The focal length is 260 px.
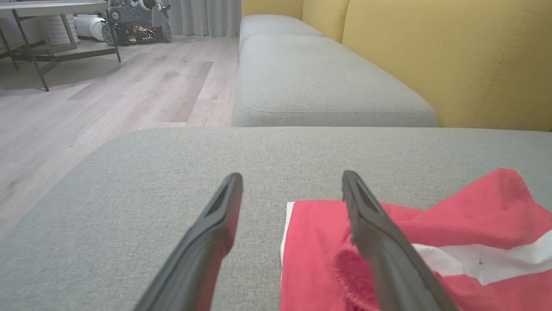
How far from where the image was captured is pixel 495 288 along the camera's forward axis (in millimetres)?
194

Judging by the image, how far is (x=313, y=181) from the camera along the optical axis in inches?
12.66

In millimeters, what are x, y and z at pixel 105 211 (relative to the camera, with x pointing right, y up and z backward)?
(-190, -63, -289)

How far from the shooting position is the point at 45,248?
25.1 centimetres

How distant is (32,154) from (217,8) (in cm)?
308.3

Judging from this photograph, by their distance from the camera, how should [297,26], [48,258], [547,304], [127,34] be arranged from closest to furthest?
1. [547,304]
2. [48,258]
3. [297,26]
4. [127,34]

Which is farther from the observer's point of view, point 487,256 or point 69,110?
point 69,110

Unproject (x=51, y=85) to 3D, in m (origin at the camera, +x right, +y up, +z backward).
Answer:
(-1.476, 0.462, -1.703)

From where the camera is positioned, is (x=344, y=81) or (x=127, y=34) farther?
(x=127, y=34)

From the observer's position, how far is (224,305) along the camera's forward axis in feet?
0.658

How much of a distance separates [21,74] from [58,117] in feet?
3.442

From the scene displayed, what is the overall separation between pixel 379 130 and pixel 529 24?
0.447m

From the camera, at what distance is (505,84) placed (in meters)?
0.576

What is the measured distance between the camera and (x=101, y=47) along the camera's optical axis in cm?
271.7

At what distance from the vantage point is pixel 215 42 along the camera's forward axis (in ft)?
10.385

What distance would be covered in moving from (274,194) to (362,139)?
209 millimetres

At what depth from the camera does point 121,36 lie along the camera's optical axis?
2.784 metres
